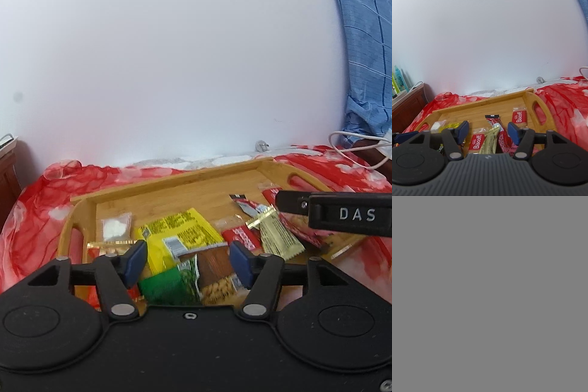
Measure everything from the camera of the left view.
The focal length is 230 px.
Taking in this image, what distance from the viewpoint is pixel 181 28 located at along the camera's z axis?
16.03 inches

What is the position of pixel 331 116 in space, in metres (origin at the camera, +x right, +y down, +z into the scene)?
(0.429, -0.248, 0.585)

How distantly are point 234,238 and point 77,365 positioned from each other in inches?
9.13

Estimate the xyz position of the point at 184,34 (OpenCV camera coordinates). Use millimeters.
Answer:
(-23, -368, 415)

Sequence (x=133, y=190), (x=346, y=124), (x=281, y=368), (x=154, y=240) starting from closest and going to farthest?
(x=281, y=368) < (x=154, y=240) < (x=133, y=190) < (x=346, y=124)

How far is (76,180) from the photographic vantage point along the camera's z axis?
45.5cm

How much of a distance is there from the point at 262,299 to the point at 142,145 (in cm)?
52.7

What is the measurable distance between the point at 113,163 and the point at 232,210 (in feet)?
1.213

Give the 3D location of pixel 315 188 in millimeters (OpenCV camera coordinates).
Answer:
(184, -10, 311)

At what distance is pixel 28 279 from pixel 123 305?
0.043 meters

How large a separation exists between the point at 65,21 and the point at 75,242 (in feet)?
1.611

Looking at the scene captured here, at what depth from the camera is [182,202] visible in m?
0.338

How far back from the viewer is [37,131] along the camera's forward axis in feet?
1.500

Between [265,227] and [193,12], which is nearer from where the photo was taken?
[265,227]

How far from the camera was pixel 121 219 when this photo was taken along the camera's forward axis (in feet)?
0.932

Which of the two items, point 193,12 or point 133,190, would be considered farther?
point 193,12

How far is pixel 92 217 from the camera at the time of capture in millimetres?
308

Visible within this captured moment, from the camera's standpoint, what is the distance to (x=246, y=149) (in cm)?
60.0

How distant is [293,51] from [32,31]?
0.672m

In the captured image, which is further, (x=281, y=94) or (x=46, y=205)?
(x=281, y=94)

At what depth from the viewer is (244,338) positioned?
5.0 cm

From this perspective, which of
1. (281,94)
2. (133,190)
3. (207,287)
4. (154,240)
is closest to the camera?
(207,287)

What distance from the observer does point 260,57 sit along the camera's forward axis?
0.471 metres
